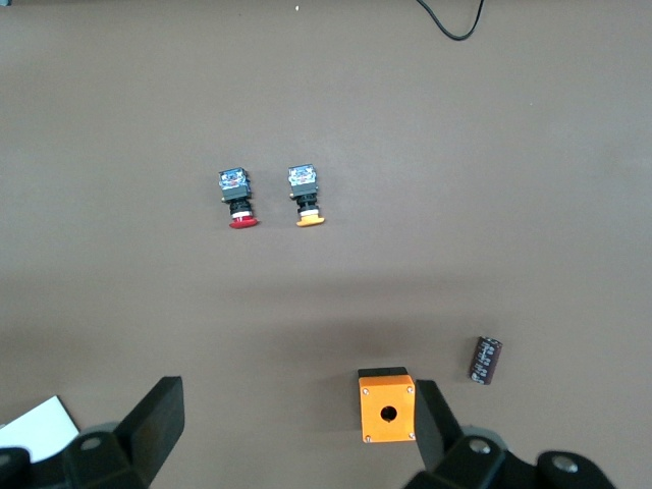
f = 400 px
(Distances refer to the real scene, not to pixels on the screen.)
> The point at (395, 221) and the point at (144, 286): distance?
roughly 37.8 cm
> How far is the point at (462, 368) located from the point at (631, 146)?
roughly 39.6 cm
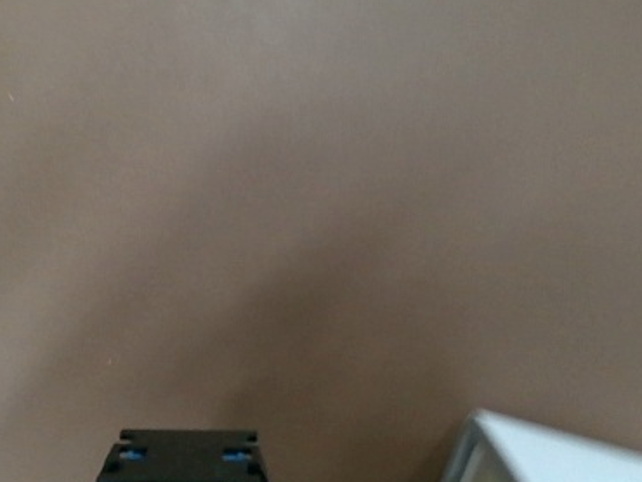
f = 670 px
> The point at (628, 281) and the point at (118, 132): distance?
roughly 31.0 cm
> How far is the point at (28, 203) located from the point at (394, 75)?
roughly 22.1 cm
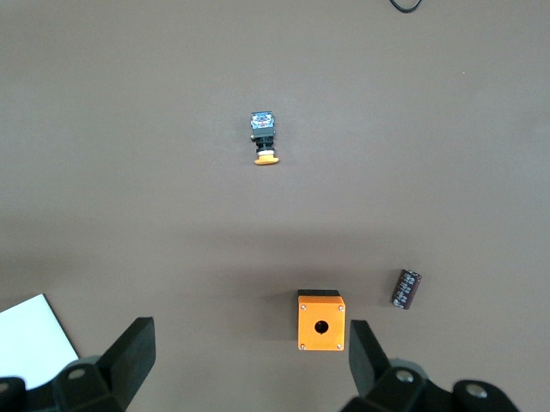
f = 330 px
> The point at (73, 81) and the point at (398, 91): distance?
roughly 53.8 cm
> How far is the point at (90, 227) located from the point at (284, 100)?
roughly 39.7 cm
